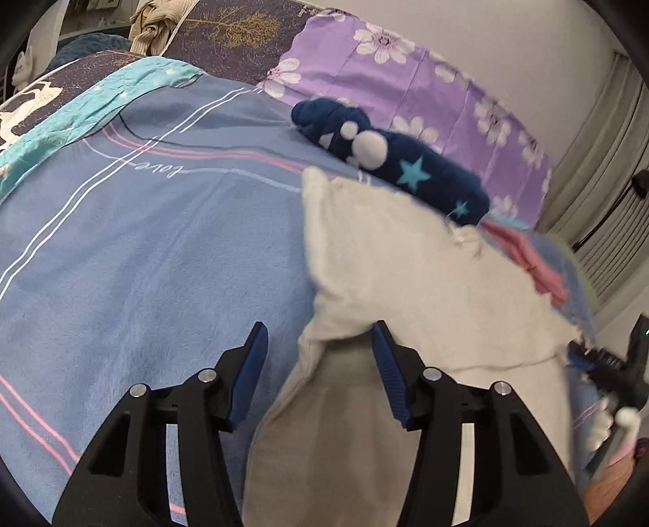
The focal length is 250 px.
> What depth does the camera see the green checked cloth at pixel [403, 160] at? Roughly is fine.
I can't answer that: there isn't a green checked cloth in the photo.
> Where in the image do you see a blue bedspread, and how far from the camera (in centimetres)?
[142, 251], 15cm
